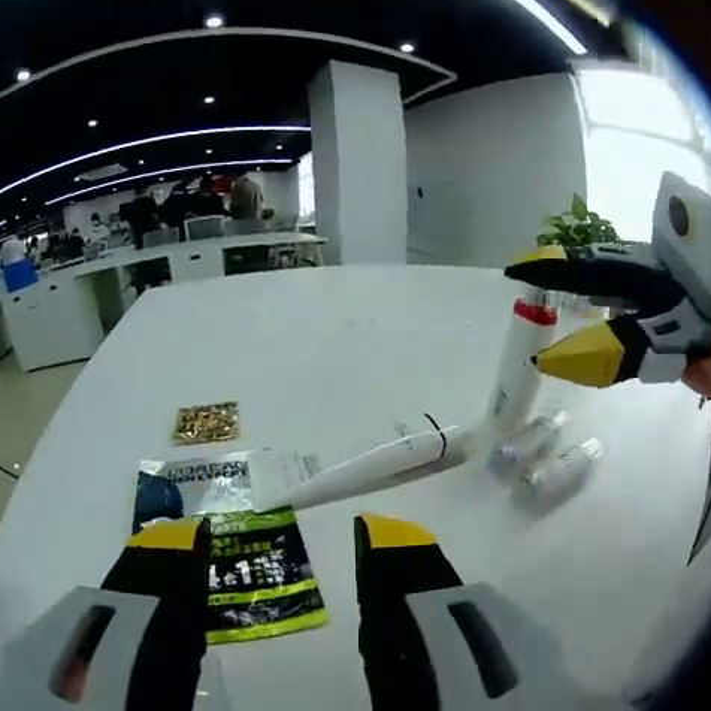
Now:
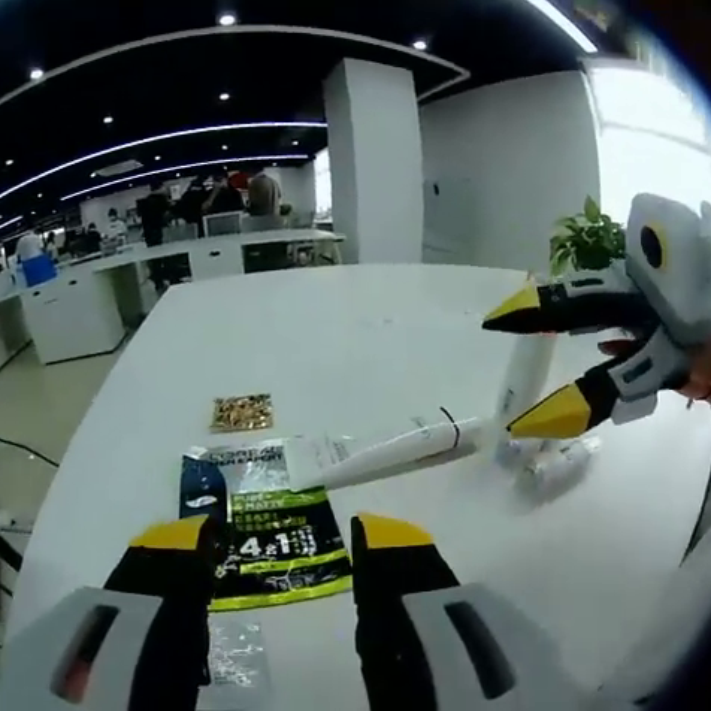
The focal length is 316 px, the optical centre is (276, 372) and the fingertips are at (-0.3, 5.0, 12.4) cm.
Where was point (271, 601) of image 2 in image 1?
[231, 637]
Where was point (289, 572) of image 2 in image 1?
[251, 605]
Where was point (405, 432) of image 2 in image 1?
[385, 442]
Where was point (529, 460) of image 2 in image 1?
[525, 470]
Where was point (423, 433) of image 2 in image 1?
[405, 444]
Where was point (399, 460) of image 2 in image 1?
[378, 474]
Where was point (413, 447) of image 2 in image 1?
[393, 459]
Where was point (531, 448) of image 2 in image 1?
[526, 456]
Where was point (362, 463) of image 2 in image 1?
[336, 479]
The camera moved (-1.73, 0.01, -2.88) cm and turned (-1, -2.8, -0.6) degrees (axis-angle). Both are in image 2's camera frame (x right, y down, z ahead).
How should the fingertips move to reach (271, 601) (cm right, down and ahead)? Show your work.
Same point in image 1: (231, 637)
Lens distortion: too large to triangulate
Depth by eye ≈ 15.9 cm
Right of the camera ≈ -0.4 cm
Down from the camera ≈ 14.3 cm
From the fingertips = (right, down, depth) − fingertips = (-0.4, 14.3, 15.9) − (-0.3, 5.0, 12.4) = (-0.1, 9.3, 3.5) cm
If I closed now, would that point be between the fingertips? no
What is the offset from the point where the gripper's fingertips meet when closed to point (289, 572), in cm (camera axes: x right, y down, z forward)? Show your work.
Same point in image 1: (251, 605)
Lens distortion: too large to triangulate
Depth by eye ≈ 17.6 cm
Right of the camera ≈ 0.8 cm
Down from the camera ≈ 13.1 cm
From the fingertips = (right, down, depth) − fingertips = (0.8, 13.1, 17.6) − (-0.3, 5.0, 12.4) = (1.1, 8.1, 5.2) cm
If I closed now, would that point be between the fingertips? no
